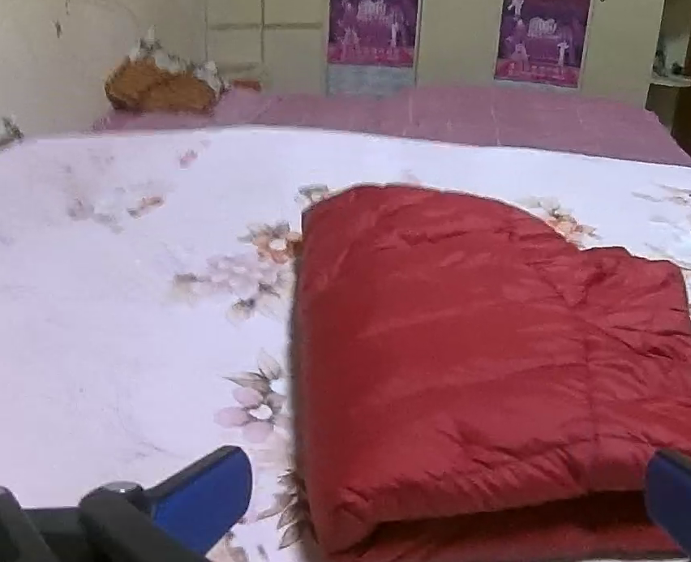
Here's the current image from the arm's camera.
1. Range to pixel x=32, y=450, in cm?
32.8 cm
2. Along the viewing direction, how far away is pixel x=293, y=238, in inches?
21.7 in
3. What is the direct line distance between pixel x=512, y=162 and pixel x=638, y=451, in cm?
55.1 cm
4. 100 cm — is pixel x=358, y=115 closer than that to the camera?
no
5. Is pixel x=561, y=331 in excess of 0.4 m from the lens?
no
